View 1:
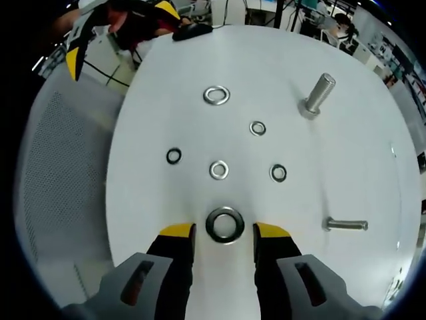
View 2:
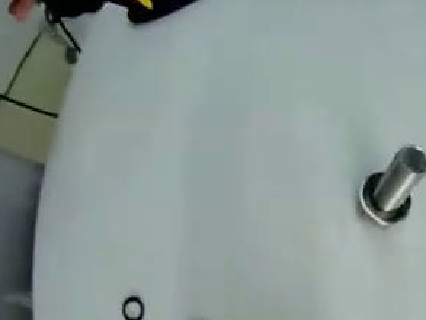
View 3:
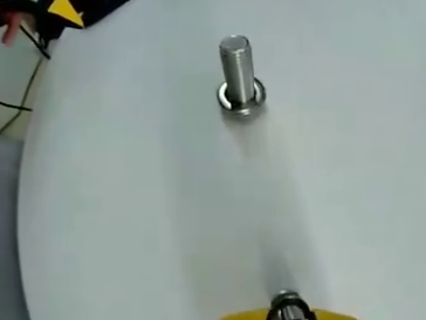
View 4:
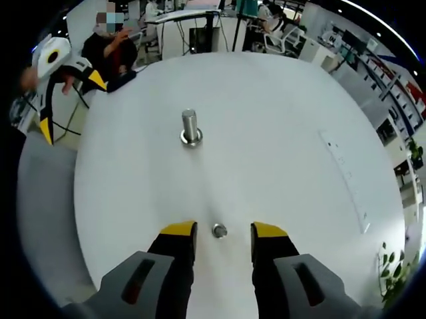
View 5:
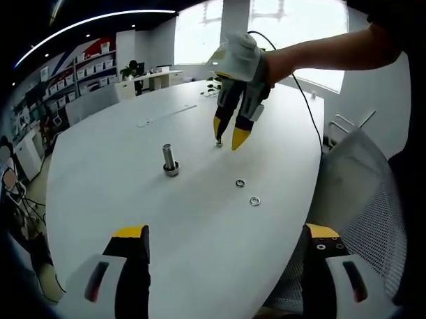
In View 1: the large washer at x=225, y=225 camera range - 122 mm
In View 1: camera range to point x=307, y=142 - 144 mm
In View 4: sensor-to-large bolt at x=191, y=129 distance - 196 mm
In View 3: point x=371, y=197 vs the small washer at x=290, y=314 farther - point x=371, y=197
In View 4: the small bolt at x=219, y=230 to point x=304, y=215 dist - 146 mm
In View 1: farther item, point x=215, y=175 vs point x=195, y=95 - point x=195, y=95
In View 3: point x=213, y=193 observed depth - 173 mm
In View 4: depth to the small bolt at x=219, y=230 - 178 mm
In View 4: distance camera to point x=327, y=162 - 244 mm
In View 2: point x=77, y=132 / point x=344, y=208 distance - 246 mm
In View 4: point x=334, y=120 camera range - 318 mm
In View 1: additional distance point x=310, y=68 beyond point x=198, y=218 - 71 mm
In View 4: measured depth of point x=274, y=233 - 83 mm
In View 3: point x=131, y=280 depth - 162 mm
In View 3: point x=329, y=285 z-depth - 130 mm
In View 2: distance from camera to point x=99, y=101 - 297 mm
